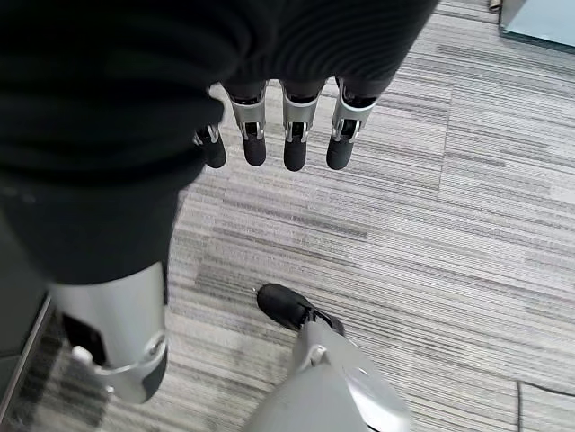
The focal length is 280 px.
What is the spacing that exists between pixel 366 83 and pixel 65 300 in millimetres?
99

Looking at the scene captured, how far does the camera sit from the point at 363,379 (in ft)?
0.871

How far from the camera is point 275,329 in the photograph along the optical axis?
1.883ft

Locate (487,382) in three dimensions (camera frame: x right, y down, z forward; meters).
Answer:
(0.396, 0.282, 0.516)

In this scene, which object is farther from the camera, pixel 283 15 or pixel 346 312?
pixel 346 312

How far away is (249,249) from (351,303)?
24.0 cm

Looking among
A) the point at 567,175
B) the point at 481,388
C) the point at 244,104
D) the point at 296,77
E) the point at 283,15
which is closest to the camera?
the point at 283,15

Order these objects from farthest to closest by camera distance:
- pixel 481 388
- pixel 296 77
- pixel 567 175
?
pixel 567 175 > pixel 481 388 > pixel 296 77

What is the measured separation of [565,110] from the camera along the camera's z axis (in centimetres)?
64.1

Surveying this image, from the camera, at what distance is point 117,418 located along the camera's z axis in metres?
0.559

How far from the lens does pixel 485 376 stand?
0.519 m

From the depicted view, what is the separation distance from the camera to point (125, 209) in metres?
0.057

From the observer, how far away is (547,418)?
1.604 feet

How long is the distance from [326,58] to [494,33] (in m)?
0.957

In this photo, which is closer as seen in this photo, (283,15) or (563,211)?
(283,15)

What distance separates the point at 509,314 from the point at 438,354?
15.7cm

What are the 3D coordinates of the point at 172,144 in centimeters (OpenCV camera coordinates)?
(-2.1, -1.8, 6.0)

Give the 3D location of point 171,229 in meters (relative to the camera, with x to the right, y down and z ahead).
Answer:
(-0.026, 0.000, 0.074)

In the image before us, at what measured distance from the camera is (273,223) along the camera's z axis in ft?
2.062

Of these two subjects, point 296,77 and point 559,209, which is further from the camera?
point 559,209

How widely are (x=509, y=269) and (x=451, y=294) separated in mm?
128

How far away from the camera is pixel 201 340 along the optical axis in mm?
581

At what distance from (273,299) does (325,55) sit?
0.523 metres
